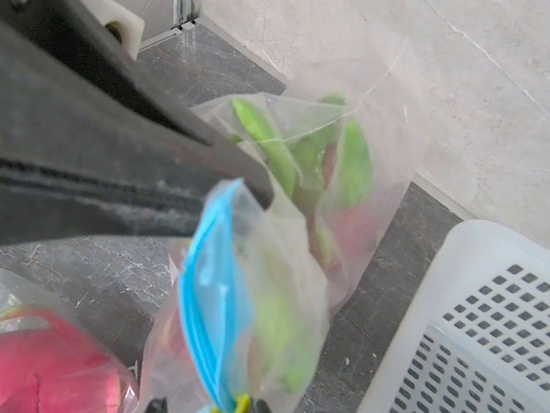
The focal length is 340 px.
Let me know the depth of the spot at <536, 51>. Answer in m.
0.354 m
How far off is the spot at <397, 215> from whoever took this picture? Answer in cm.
41.6 cm
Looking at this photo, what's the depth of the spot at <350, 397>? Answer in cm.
29.6 cm
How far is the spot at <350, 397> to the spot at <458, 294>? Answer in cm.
11.9 cm
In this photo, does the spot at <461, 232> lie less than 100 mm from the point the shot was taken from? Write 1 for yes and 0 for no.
0
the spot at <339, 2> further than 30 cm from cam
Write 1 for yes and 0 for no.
1
